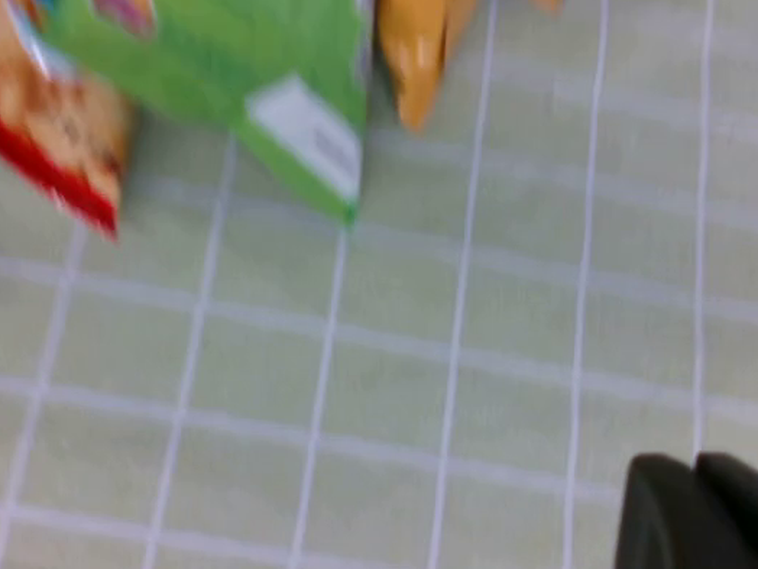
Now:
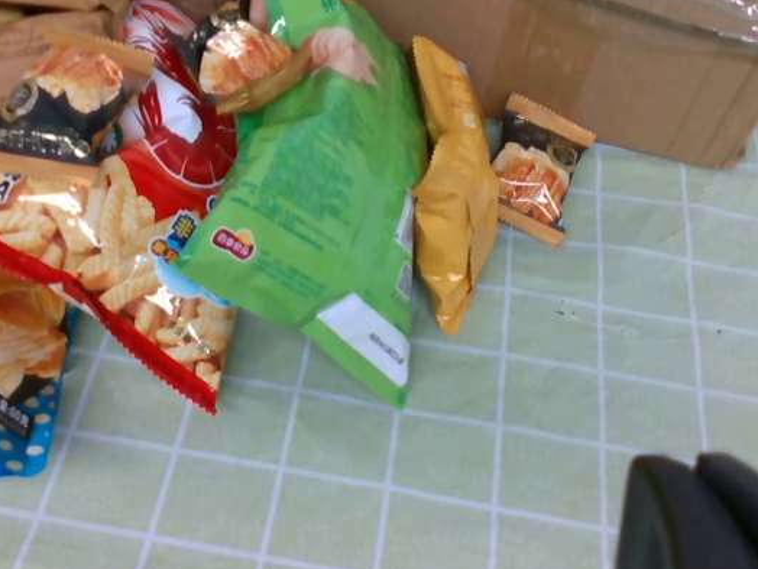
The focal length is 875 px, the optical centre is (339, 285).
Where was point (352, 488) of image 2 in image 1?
[288, 329]
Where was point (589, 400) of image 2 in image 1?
[573, 218]
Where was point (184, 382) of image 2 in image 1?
[71, 199]
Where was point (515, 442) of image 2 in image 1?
[483, 272]
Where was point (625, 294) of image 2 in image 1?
[628, 80]
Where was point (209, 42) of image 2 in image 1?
out of view
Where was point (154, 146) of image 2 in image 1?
out of view
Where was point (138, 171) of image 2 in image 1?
out of view
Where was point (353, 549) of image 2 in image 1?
[288, 402]
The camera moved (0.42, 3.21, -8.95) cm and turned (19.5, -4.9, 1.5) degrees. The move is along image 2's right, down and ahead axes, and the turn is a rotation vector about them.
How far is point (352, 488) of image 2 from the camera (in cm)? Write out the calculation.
Match in image 1: (288, 329)
Lens distortion: small
With the camera's turn undone = (288, 329) rotated by (-19.5, 4.9, -1.5) degrees = (368, 646)
Disparity in y = 646 - 488 = 158 px
Pixels from centre = 646 - 285 = 361 px
Depth = (focal length * move down - pixels from centre * move ahead) / disparity = (875 * 3.21 - 361 * (-8.95)) / 158 = (2808.75 - (-3230.95)) / 158 = 6039.7 / 158 = 38.2 cm
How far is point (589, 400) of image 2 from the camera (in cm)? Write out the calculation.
Match in image 1: (573, 218)
Lens distortion: small
With the camera's turn undone = (573, 218) rotated by (-19.5, 4.9, -1.5) degrees = (667, 516)
Disparity in y = 516 - 400 = 116 px
Pixels from centre = 516 - 285 = 231 px
Depth = (focal length * move down - pixels from centre * move ahead) / disparity = (875 * 3.21 - 231 * (-8.95)) / 116 = (2808.75 - (-2067.45)) / 116 = 4876.2 / 116 = 42.0 cm
